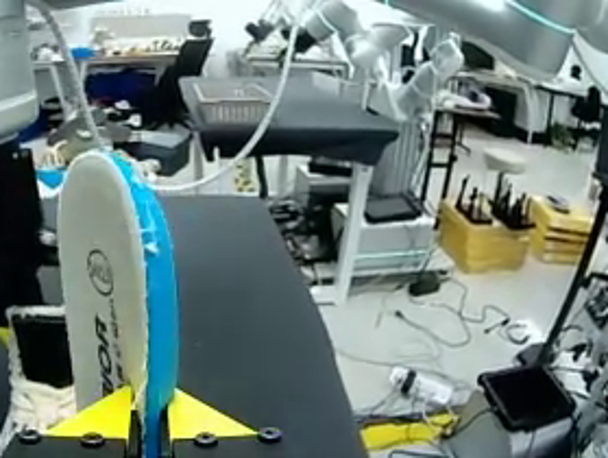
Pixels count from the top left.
the point at 116,31 camera depth	4.16 meters
the point at 491,68 to the point at 349,275 dist	4.73 meters
the point at 530,332 depth	1.89 meters
3D distance between the point at 378,199 and the point at 384,262	0.28 meters
Distance (the point at 530,332, the point at 116,31)	4.45 meters
front-most of the point at 349,275, the point at 491,68	The point at 349,275
distance from camera to the point at 384,262	2.03 meters
the point at 201,125 distance to camera	1.42 meters
